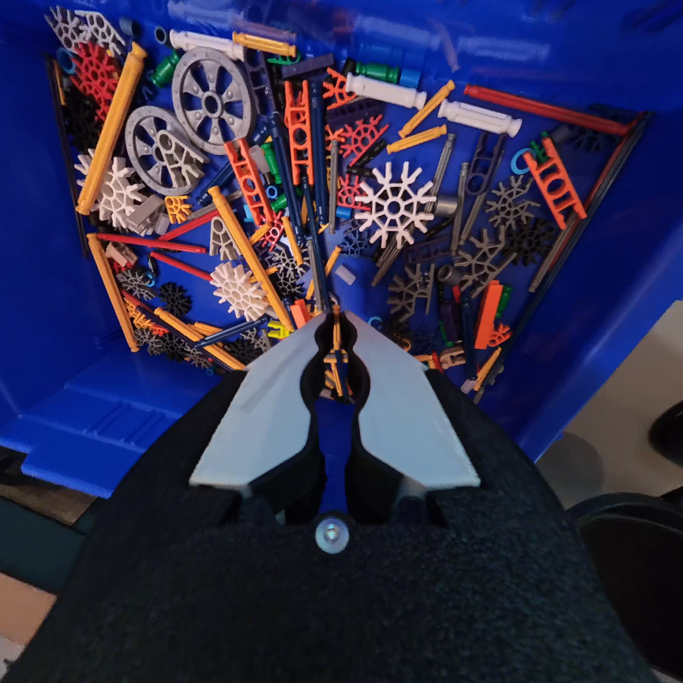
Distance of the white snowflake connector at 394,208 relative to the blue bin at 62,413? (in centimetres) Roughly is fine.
Approx. 22 cm.
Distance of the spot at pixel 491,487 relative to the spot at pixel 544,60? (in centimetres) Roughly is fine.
Approx. 13 cm.
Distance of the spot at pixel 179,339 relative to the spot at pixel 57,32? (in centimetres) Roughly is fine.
Approx. 16 cm.
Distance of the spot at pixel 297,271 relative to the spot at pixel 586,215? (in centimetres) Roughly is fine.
Approx. 14 cm.
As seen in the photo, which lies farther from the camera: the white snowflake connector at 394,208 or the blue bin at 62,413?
The blue bin.
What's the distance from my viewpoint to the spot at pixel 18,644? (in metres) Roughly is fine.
Approx. 0.23 m.
